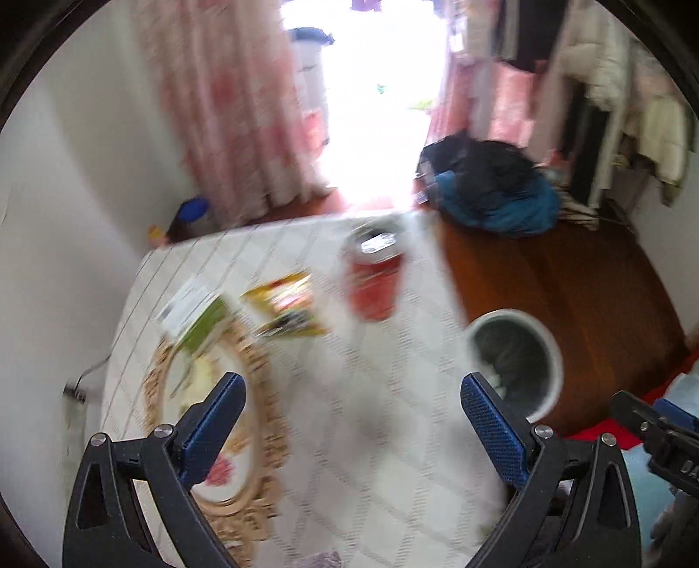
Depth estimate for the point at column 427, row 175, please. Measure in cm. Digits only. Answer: 103.8
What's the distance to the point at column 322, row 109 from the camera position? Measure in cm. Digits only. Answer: 134.2
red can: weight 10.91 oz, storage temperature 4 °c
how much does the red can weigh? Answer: 10.91 oz
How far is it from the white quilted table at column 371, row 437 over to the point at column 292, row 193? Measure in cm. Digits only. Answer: 112.4
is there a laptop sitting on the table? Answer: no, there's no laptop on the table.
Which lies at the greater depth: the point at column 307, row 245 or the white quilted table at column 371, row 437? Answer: point at column 307, row 245
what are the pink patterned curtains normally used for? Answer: they're used to cover a window or doorway and block light or give privacy.
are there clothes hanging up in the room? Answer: yes, there are clothes hanging on the right side near the back.
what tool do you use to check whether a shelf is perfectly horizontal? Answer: a spirit level
